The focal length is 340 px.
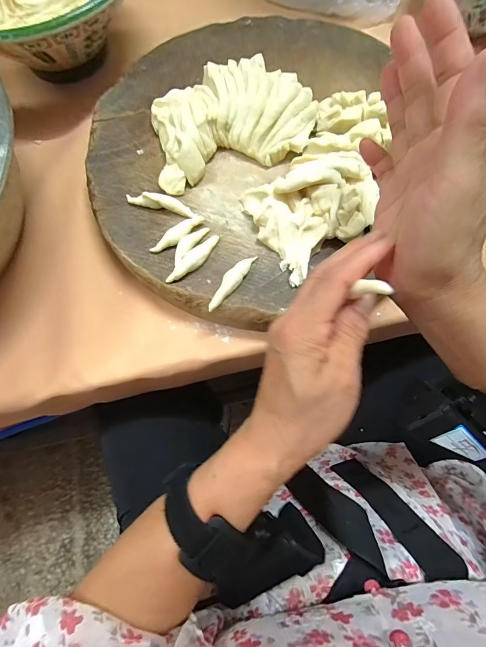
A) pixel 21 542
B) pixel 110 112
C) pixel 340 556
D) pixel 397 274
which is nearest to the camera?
pixel 397 274

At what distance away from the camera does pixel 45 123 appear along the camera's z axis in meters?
0.398

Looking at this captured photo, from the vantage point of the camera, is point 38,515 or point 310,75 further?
point 38,515

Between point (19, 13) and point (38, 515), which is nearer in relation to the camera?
point (19, 13)

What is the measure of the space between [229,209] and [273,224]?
0.049m

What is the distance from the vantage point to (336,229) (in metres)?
0.284

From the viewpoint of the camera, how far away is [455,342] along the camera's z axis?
0.202 metres

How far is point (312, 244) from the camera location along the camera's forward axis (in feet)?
0.933

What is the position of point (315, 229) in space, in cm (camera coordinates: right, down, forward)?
(6.2, -8.0, 28.8)

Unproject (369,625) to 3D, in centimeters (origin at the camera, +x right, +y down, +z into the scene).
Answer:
(6.8, 16.3, 18.2)

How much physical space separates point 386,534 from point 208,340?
0.704ft

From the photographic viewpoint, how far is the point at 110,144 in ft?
1.116

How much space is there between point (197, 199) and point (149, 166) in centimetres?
6.3

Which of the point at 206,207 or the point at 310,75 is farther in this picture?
the point at 310,75

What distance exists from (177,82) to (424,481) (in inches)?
18.80

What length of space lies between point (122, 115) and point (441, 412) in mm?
392

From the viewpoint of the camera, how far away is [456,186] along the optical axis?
0.154 meters

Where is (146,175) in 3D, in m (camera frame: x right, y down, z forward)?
(-0.093, -0.143, 0.326)

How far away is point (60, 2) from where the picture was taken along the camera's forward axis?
1.089 ft

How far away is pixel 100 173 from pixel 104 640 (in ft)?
1.169

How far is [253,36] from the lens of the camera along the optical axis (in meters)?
0.380

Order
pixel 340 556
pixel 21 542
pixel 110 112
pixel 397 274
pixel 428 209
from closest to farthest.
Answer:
pixel 428 209 < pixel 397 274 < pixel 340 556 < pixel 110 112 < pixel 21 542

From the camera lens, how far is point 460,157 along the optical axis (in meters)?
0.151
